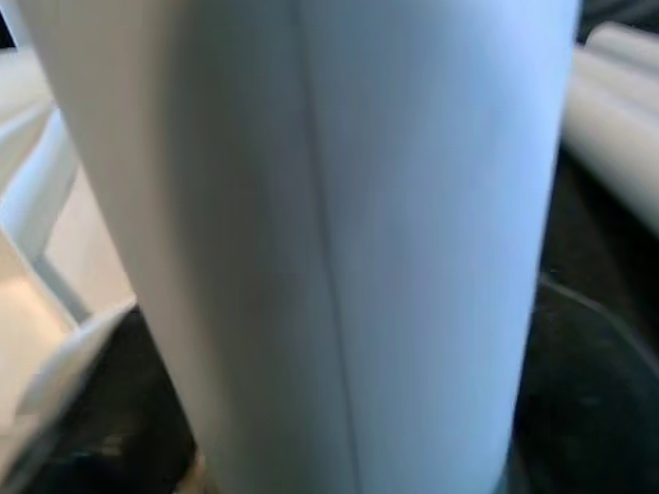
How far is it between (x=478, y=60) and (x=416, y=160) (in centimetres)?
1.0

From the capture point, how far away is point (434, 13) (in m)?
0.043

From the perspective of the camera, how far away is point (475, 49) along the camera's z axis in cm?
4.5

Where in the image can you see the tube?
(319, 226)

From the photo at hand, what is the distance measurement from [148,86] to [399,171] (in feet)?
0.078

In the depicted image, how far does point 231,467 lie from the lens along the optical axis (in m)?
0.058

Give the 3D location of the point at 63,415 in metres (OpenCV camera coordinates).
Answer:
(-0.031, 0.020, 0.059)

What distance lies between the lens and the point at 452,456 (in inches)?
2.14

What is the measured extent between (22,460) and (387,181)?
0.051 m

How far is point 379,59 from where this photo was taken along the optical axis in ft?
0.142

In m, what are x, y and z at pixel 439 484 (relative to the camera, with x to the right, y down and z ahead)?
(0.012, 0.025, 0.055)

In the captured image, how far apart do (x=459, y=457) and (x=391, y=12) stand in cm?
4.4

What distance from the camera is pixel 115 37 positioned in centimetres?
4.4

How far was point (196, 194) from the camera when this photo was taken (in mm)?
49

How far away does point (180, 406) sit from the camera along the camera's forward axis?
0.063 metres
